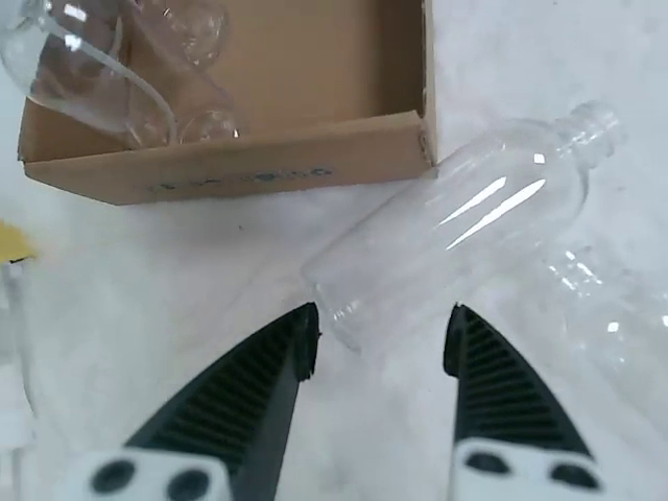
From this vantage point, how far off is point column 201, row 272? Roughly 220 mm
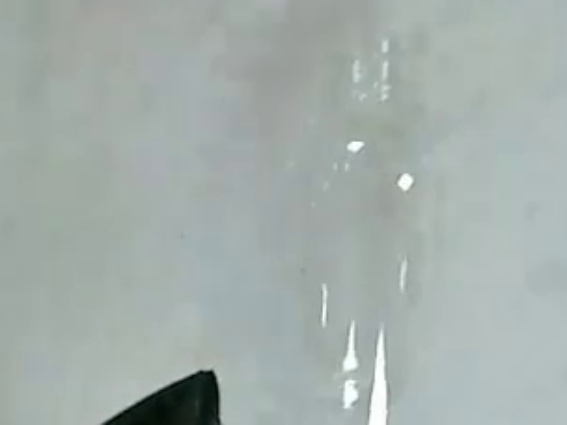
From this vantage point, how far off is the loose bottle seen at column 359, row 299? Roughly 236 mm
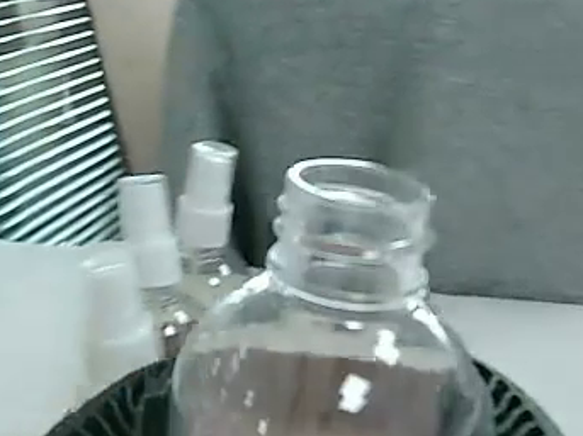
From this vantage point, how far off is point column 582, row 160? Roughly 457 mm
